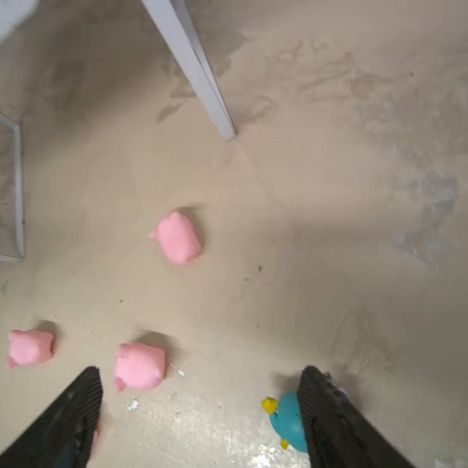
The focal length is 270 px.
Please report the left/right offset of the teal-hooded figurine near <287, 417> from the gripper. Tell me briefly.
It's 53 millimeters right.
How far does the hand need to go straight ahead to be even with the teal-hooded figurine near <287, 417>? Tell me briefly.
Approximately 32 millimeters.
Along the gripper's own up/down axis, how far is the teal-hooded figurine near <287, 417> from the gripper's pointing line? Tell me briefly.
Offset is 74 millimeters down.
